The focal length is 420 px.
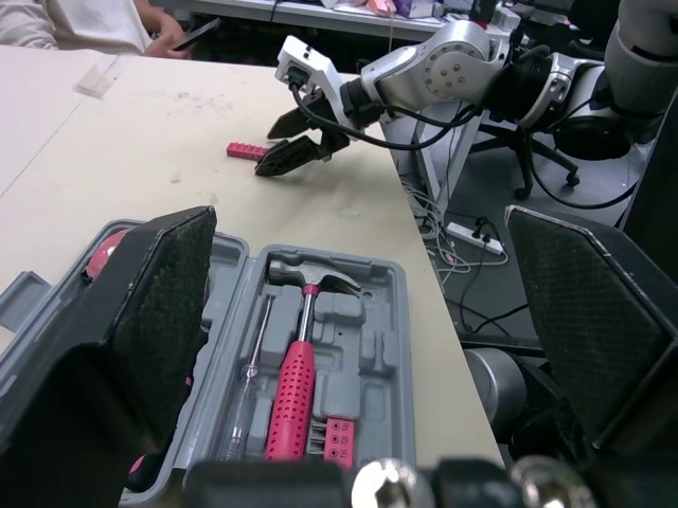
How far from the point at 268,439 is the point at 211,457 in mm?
33

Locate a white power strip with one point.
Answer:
(468,232)

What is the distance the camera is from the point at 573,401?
74mm

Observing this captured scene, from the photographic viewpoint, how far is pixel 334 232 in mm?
422

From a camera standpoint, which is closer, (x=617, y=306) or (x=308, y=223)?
(x=617, y=306)

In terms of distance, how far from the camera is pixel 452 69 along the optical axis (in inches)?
14.89

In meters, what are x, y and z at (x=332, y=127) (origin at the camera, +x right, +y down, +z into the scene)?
(-0.009, -0.133, 0.439)

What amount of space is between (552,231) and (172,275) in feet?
0.235

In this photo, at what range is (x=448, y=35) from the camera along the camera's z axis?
1.206 ft

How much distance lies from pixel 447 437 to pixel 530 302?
0.215 metres

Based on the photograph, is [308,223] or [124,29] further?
[124,29]

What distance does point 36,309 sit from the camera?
0.288 metres

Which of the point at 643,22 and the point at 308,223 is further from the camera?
the point at 308,223

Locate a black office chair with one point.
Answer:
(553, 152)

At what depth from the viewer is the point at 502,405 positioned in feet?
1.292

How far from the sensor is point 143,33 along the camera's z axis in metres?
0.915

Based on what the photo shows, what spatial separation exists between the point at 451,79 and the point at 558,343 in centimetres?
36.2

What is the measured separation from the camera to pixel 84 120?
0.535 meters

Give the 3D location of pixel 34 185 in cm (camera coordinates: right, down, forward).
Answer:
(-31.8, -7.1, 42.5)
